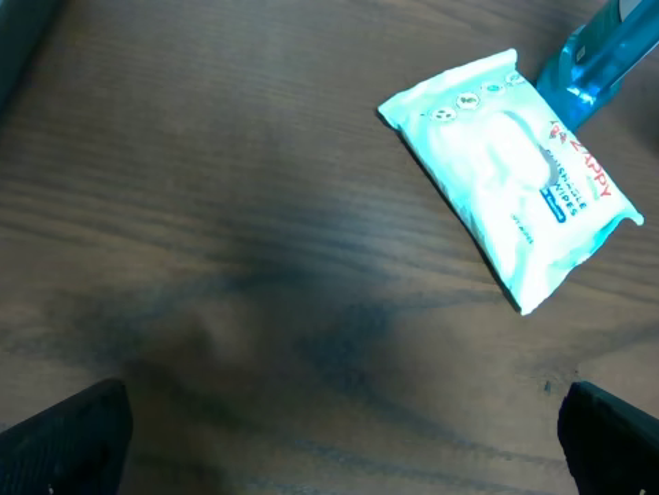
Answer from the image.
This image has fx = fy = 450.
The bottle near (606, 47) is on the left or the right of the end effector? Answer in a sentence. With the gripper as reference, the bottle near (606, 47) sits to the right.
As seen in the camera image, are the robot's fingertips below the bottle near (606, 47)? Yes.
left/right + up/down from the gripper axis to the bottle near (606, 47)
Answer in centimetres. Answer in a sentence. The gripper should go 13.6 cm to the right and 6.5 cm up.
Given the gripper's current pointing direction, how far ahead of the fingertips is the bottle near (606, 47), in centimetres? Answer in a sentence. The fingertips would draw even with the bottle near (606, 47) after a forward move of 18.0 cm.
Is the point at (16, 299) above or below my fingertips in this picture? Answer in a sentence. The point at (16, 299) appears above the fingertips in the picture.
